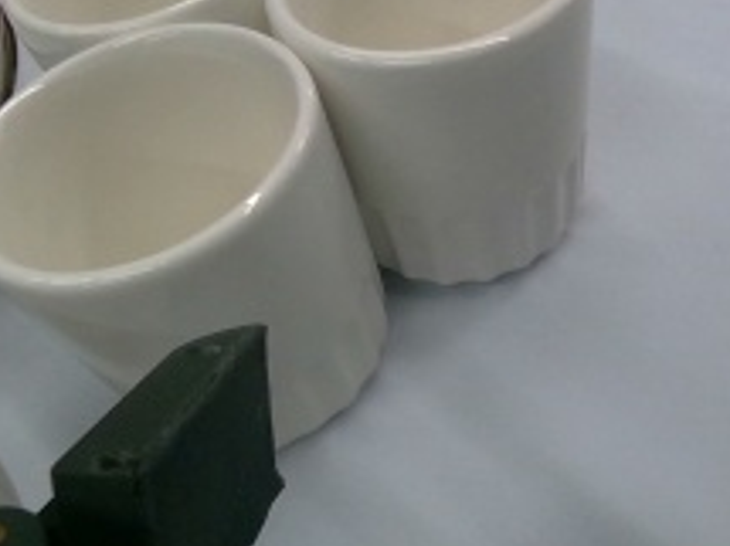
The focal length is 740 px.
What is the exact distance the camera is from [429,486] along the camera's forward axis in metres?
0.152

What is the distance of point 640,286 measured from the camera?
0.169 m

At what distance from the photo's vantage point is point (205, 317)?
12.2cm

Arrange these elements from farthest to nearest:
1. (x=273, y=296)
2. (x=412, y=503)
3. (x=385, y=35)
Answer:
(x=385, y=35)
(x=412, y=503)
(x=273, y=296)

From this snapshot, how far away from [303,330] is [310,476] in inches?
1.58

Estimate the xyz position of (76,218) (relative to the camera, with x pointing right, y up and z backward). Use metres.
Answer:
(-0.056, 0.010, -0.157)

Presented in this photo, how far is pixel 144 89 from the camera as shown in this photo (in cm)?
15.5

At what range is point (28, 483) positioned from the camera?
0.177 meters

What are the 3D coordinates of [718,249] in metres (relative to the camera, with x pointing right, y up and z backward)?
(0.086, 0.006, -0.170)

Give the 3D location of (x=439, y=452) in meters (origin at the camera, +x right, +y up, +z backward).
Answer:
(0.016, -0.039, -0.156)

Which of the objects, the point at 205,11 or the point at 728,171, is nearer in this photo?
the point at 205,11

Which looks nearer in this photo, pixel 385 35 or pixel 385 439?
pixel 385 439

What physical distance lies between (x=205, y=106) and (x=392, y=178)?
0.040 meters

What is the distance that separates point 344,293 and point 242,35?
51mm

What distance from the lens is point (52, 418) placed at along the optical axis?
0.186 metres

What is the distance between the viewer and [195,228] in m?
0.180

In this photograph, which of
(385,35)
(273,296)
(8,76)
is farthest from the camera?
(8,76)

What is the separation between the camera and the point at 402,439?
160mm

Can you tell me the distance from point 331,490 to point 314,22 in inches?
3.85

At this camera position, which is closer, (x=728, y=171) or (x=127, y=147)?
(x=127, y=147)

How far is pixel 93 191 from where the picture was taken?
16.0 centimetres

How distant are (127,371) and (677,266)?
123mm

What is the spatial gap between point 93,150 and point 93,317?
0.167ft
